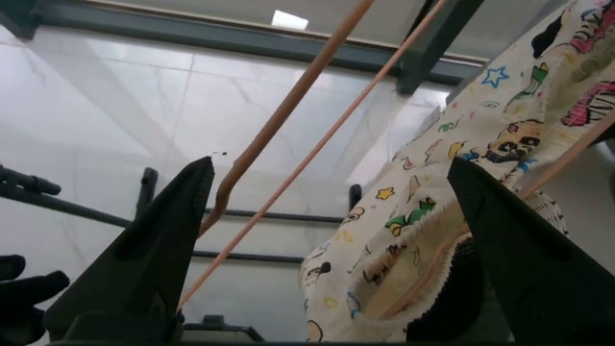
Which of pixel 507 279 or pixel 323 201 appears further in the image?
pixel 323 201

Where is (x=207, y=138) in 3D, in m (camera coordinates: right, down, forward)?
(-0.303, -0.106, 0.963)

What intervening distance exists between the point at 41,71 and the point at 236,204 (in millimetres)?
712

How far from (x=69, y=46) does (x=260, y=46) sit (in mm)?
588

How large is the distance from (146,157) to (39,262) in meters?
0.401

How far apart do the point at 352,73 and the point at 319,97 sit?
146 mm

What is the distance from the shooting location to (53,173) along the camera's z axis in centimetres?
88.7

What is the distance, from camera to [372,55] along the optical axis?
40.54 inches

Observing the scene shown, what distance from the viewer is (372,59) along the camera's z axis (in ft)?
3.362

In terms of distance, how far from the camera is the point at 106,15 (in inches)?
36.44

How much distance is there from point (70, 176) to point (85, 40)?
42.5cm

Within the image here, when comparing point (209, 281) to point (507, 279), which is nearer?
point (507, 279)

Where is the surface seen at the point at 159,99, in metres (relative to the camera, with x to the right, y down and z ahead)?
(-0.453, -0.230, 0.968)

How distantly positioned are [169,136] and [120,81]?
9.22 inches

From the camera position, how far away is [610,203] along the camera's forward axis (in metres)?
1.280

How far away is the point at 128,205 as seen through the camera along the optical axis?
0.899 meters

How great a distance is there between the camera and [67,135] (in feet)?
2.975

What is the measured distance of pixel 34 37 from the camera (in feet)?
3.059

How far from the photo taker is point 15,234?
85.2cm

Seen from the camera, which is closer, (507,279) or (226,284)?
(507,279)

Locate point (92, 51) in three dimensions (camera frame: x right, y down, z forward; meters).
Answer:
(-0.658, -0.377, 0.953)
